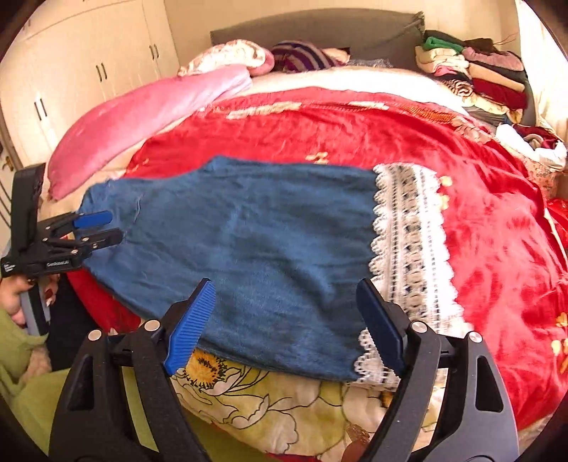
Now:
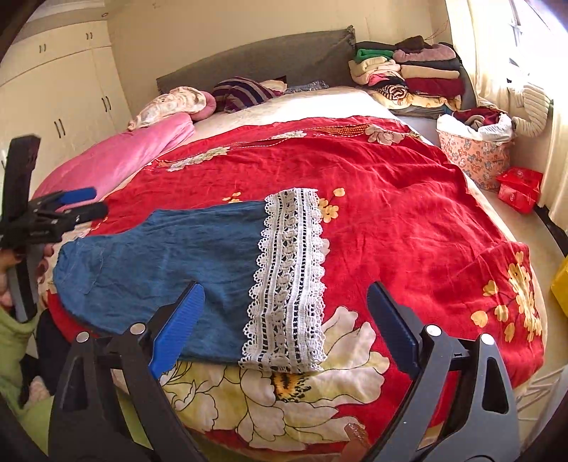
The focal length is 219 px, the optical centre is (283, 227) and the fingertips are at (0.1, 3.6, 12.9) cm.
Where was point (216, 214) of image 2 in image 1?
[308, 173]
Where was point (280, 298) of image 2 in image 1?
[413, 302]
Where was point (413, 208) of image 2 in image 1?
[511, 218]
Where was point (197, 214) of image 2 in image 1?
[279, 169]
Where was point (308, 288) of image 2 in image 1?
[443, 292]
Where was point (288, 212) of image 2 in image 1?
[406, 191]
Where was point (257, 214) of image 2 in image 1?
[366, 184]
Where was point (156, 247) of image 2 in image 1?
[219, 201]
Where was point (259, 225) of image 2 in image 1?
[368, 199]
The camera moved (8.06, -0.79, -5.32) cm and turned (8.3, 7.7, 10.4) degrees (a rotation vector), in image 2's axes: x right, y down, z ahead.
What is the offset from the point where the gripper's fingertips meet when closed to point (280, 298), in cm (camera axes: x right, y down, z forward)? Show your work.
Match in image 1: (413, 302)
Lens distortion: too large to triangulate
Estimated depth ≈ 17.7 cm
Right of the camera ≈ -0.3 cm
Down from the camera ≈ 6.0 cm
From the fingertips = (right, down, depth) − fingertips = (-0.3, 6.0, 17.7) − (0.1, 3.6, 12.9) = (-0.4, 2.4, 4.8) cm
Between the fingers? no
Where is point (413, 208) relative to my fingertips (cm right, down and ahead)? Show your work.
Match in image 1: (511, 218)
Lens distortion: too large to triangulate
Estimated depth ≈ 24.1 cm
Right of the camera ≈ 16.3 cm
Down from the camera ≈ -2.4 cm
From the fingertips = (right, down, depth) − fingertips = (16.3, -2.4, 24.1) − (0.1, 3.6, 12.9) = (16.2, -6.0, 11.2) cm
Between the fingers? no
